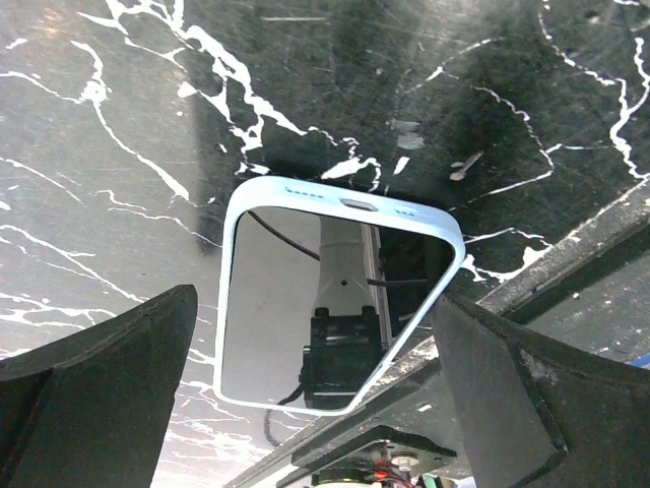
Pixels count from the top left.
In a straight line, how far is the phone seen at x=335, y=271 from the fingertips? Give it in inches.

About 0.8in

